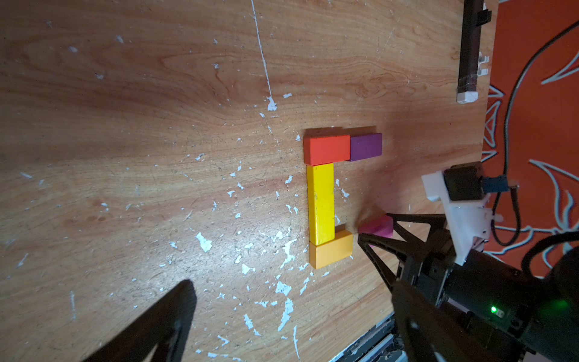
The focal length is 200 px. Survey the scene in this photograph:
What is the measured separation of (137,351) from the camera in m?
0.06

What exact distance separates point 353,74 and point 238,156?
0.17m

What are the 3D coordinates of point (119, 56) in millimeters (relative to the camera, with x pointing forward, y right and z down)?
(142, -122, -79)

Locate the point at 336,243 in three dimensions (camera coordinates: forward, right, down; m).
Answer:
(0.257, 0.056, 0.080)

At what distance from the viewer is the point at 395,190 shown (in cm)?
33.0

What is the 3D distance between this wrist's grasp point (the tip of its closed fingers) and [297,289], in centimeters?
17.8

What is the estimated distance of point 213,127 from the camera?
180 mm

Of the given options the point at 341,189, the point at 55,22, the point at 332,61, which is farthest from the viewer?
the point at 341,189

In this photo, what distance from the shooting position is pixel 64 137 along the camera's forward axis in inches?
5.29

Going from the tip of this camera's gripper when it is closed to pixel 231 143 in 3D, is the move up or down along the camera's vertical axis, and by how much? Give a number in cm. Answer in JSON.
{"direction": "up", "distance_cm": 7.9}

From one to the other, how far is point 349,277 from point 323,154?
0.19 meters

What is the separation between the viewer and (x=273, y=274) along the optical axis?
23.2 cm

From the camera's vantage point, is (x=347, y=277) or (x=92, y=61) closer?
(x=92, y=61)

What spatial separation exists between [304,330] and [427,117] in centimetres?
36.6

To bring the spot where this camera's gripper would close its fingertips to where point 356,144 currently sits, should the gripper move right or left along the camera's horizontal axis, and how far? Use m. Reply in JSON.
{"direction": "right", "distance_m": 0.080}

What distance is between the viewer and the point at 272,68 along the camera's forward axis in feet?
0.66

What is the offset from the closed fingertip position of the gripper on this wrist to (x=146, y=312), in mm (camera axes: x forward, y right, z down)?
(-22, -53, -4)

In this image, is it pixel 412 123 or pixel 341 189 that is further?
pixel 412 123

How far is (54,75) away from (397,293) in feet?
0.75

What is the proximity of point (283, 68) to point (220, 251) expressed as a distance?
0.18 metres

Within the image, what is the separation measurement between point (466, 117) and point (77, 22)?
57.6cm

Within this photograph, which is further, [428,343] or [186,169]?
[186,169]

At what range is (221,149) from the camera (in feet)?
0.61

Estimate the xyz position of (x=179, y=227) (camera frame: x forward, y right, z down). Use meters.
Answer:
(0.176, -0.098, 0.042)

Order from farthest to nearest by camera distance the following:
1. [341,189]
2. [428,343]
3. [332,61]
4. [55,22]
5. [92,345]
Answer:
[341,189] > [332,61] > [92,345] > [55,22] > [428,343]

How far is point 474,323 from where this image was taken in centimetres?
21.6

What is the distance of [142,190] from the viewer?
160 millimetres
